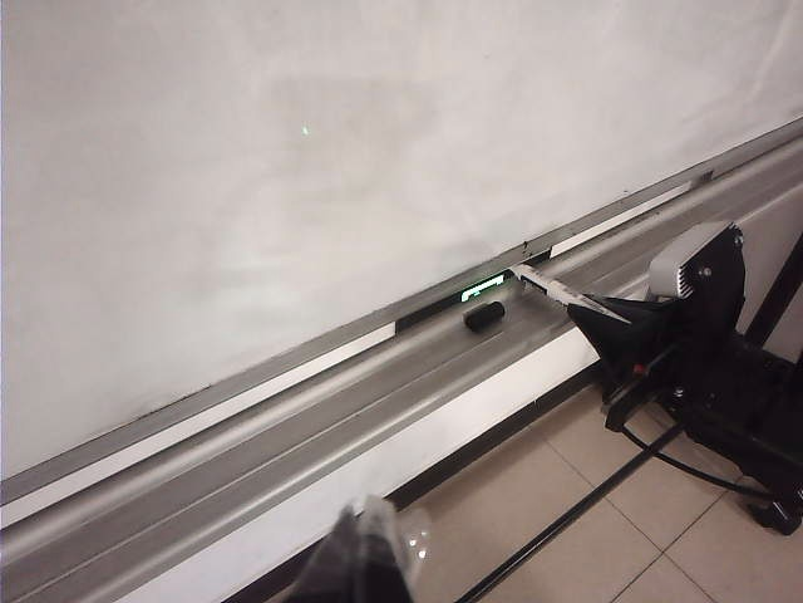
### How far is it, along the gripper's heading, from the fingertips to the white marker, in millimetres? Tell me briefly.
Estimated 358mm.

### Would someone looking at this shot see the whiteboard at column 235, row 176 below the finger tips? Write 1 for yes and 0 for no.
0.

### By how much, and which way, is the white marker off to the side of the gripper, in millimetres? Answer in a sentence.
That's 124mm right.

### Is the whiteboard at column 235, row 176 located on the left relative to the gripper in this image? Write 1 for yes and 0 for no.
1

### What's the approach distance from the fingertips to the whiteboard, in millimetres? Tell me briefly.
Approx. 214mm.

